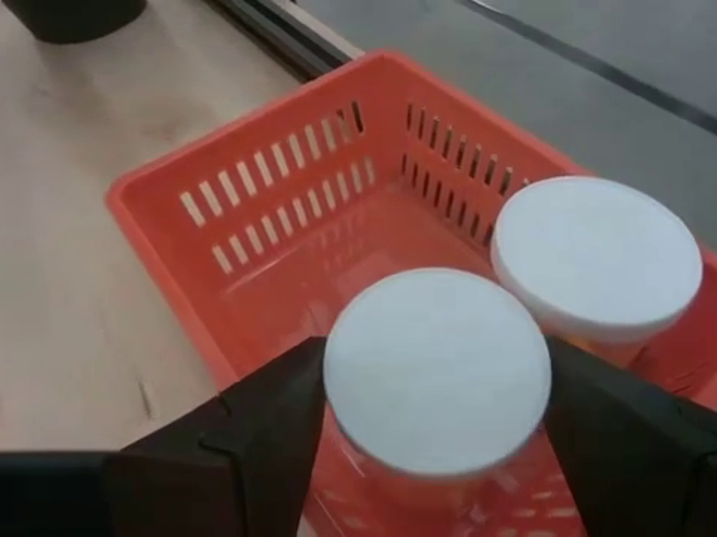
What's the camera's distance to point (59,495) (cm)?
4 cm
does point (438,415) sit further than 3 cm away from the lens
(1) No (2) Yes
2
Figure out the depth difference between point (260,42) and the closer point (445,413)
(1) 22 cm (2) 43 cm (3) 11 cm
1
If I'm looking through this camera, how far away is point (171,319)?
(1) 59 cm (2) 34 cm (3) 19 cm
3
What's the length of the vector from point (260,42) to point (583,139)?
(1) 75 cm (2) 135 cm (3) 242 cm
2
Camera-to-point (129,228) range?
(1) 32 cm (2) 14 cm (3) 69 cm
2
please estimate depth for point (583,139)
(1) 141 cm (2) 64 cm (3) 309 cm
1
